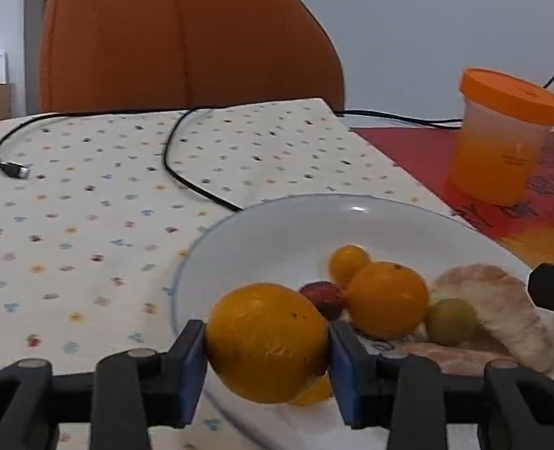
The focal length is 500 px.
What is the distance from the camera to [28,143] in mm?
403

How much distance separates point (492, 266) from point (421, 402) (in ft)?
0.679

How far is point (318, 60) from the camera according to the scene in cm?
73.2

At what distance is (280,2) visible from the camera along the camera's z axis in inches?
27.66

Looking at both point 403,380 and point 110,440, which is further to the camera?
point 403,380

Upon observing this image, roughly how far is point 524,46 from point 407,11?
373 millimetres

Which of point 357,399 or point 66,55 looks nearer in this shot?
point 357,399

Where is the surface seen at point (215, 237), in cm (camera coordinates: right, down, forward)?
(-3.2, 0.6, 26.0)

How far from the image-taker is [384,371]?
10.3 centimetres

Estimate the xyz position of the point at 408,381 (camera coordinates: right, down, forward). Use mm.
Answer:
(25, 30, 91)

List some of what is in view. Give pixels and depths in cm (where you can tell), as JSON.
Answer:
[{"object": "green fruit", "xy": [451, 320], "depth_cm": 24.7}, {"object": "white plate", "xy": [276, 222], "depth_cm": 28.8}, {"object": "orange chair", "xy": [182, 34], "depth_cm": 64.8}, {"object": "red fruit", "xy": [320, 296]}, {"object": "mandarin", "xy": [387, 303], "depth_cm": 24.5}, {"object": "kumquat", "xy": [348, 263], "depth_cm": 27.9}]

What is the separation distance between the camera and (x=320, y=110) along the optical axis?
0.556 m

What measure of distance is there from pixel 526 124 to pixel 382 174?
0.138 meters

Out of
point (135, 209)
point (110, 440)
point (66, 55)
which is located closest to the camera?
point (110, 440)

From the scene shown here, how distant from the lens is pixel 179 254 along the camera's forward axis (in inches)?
11.80

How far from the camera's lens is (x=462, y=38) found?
39.02 inches

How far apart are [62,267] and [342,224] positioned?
0.169 metres

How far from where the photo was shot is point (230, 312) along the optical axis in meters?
0.135
